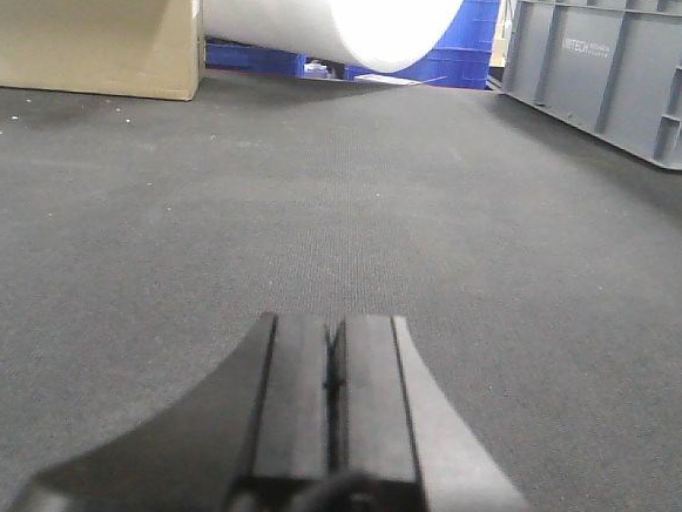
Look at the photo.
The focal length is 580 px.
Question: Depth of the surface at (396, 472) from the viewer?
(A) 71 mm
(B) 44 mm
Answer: A

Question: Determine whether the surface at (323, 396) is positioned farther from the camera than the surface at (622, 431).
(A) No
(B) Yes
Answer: A

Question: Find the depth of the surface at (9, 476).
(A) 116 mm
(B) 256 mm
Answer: B

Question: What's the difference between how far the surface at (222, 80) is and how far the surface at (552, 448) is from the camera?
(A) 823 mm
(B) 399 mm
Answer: A

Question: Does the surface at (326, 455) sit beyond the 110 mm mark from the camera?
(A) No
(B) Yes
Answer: A

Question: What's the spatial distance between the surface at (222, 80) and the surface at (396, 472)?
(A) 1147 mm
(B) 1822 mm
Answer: A

